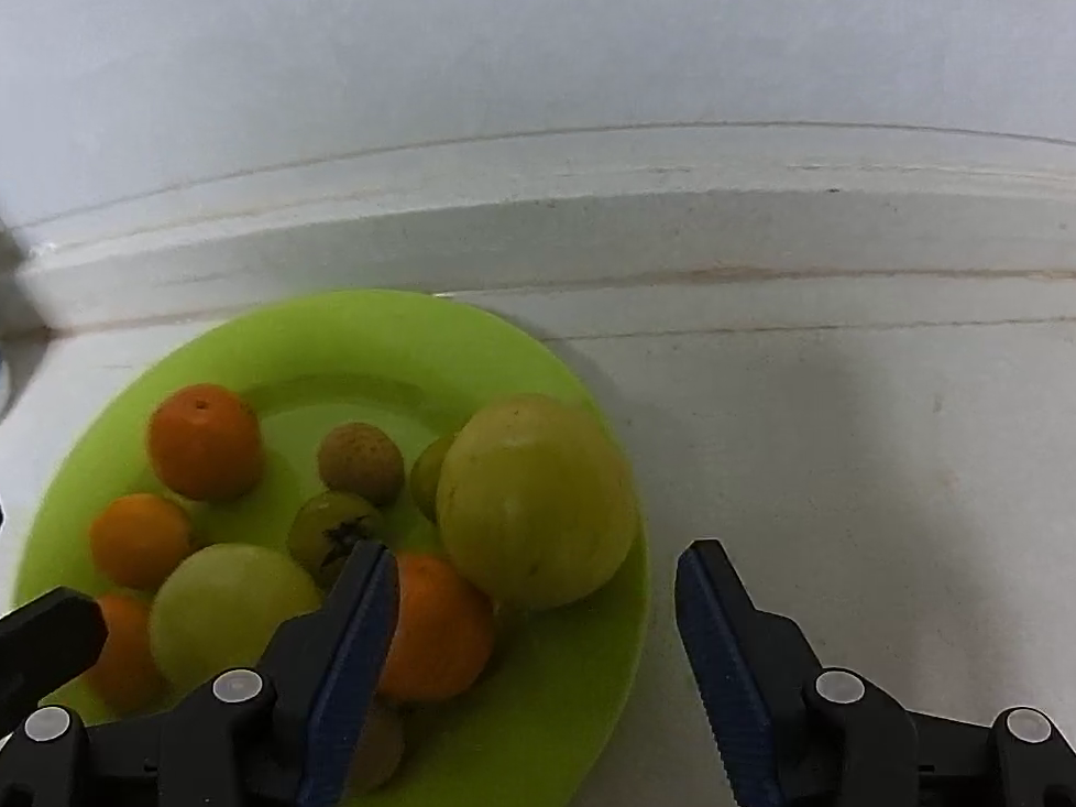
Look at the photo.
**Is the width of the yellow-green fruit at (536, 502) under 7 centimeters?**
yes

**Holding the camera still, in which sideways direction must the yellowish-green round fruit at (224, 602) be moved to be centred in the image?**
right

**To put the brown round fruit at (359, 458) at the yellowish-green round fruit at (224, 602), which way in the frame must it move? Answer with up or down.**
down

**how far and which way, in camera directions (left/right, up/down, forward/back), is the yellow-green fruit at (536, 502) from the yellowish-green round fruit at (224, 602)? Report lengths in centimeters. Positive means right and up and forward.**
(7.7, 2.8, -0.1)

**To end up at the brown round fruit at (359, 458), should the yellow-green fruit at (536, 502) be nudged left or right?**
left

